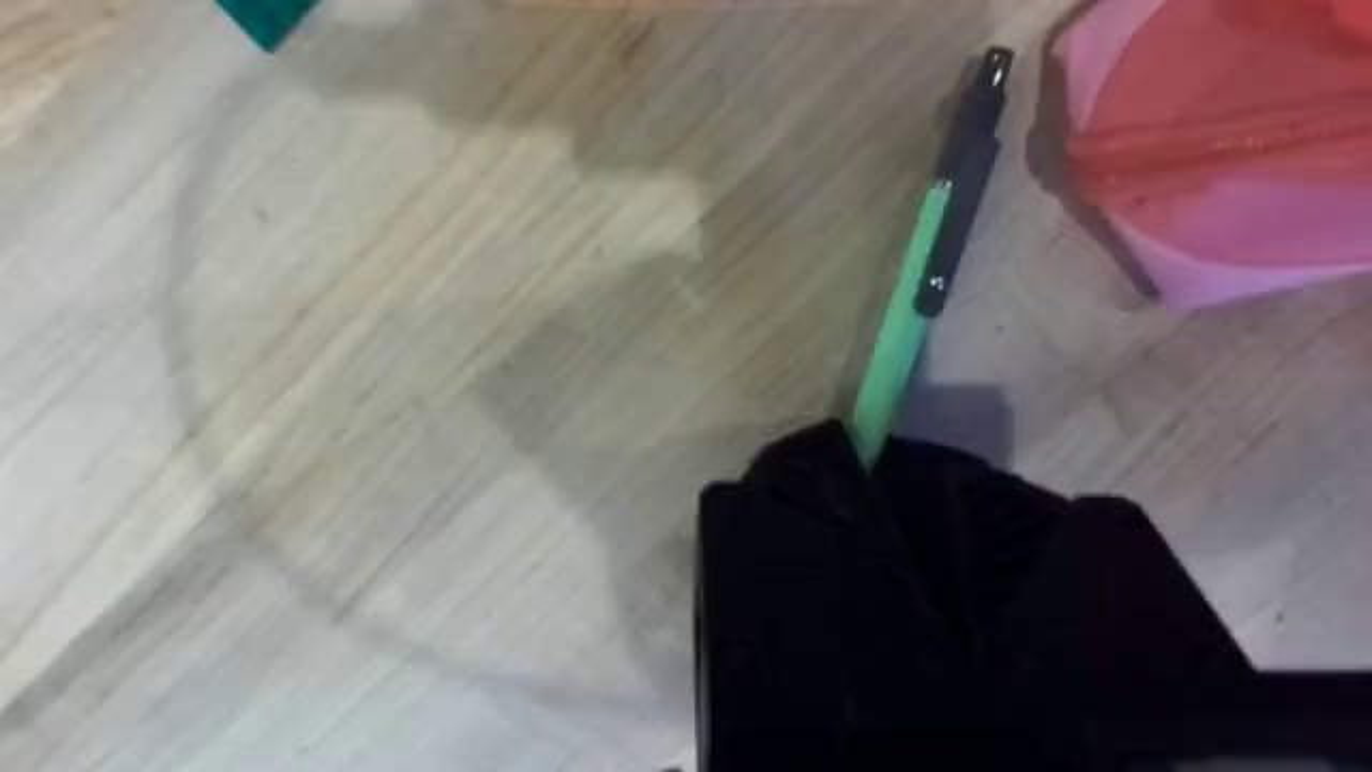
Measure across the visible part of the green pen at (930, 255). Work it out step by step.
Actual span ≈ 1.4 cm
Edges: (907, 247), (957, 264)
Span in pixels = √((957 − 907)² + (264 − 247)²) = 53 px
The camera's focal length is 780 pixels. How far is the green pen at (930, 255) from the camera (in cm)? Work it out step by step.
Distance = focal length × actual span ÷ span in pixels = 780 × 1.4 ÷ 53 = 20.6 cm
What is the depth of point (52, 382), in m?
0.201
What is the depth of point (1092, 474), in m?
0.219
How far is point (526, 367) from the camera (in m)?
0.205
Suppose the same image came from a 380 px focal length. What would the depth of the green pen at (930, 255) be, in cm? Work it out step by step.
Distance = focal length × actual span ÷ span in pixels = 380 × 1.4 ÷ 53 = 10.0 cm
